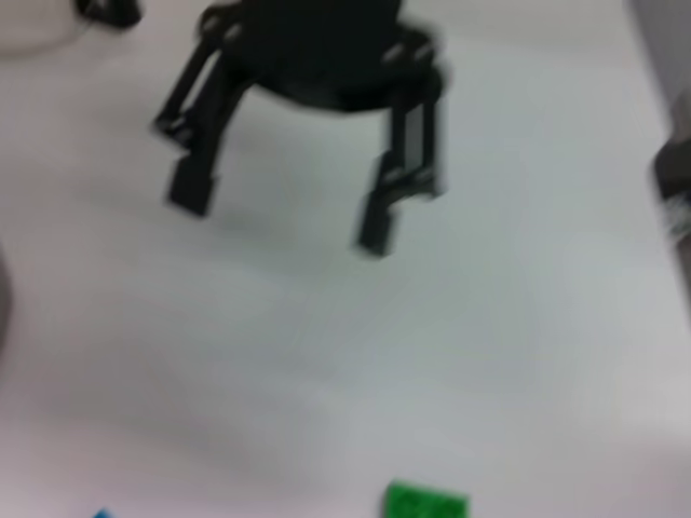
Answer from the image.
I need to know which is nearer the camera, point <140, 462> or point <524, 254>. point <140, 462>
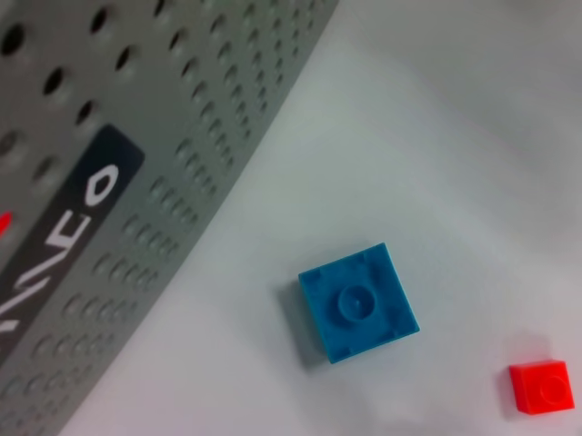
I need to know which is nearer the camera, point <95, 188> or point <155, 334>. point <95, 188>
